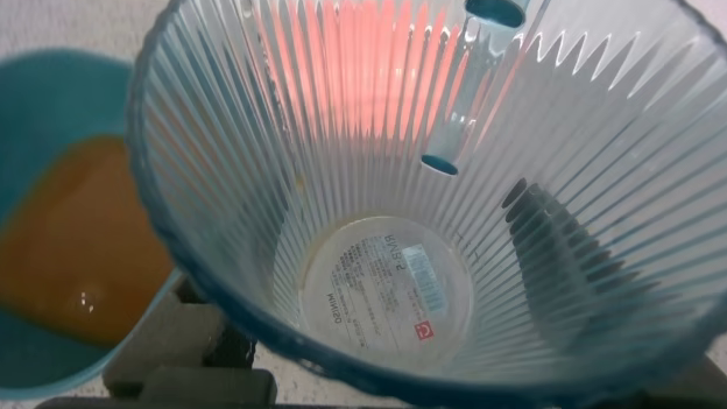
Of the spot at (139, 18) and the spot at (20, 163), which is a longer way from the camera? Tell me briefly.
The spot at (139, 18) is farther.
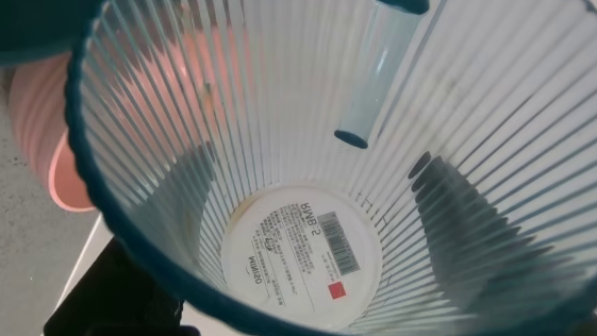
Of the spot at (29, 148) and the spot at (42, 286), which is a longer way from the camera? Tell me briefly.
The spot at (42, 286) is farther.
